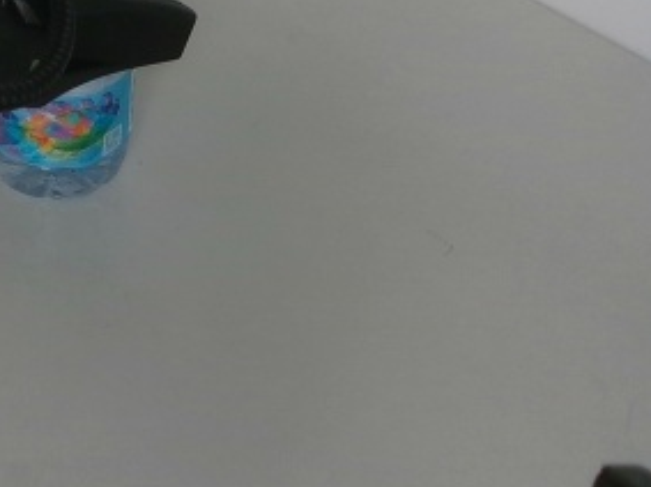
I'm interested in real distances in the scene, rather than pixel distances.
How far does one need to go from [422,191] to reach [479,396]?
11.4 centimetres

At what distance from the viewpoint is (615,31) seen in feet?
2.111

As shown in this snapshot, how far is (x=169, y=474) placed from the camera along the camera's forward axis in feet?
1.236

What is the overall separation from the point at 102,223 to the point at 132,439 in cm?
10.9

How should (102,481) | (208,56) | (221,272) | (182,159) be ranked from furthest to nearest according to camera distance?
(208,56), (182,159), (221,272), (102,481)

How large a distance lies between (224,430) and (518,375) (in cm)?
12.8

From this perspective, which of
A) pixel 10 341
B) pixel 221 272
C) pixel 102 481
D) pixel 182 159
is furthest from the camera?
pixel 182 159

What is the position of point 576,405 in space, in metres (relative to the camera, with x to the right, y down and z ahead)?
(0.101, 0.066, 0.436)

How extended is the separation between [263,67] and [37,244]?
0.546 ft

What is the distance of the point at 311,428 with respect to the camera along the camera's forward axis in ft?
1.322

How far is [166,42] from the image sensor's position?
0.380m

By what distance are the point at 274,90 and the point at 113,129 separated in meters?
0.114

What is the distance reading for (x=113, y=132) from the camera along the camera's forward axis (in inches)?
17.41

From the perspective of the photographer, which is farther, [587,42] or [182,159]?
[587,42]

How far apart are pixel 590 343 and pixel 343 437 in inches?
4.90

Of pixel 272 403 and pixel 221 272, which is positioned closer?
pixel 272 403

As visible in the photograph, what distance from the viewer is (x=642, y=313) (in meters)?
0.479

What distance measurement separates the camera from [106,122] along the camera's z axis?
1.418 ft

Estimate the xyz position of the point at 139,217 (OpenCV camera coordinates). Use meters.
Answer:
(-0.083, -0.012, 0.457)

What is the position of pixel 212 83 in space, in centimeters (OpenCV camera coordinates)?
(-5.7, -8.1, 52.6)

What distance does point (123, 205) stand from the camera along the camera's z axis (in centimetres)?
46.0

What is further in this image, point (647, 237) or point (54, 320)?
point (647, 237)

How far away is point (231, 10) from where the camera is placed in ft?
1.868
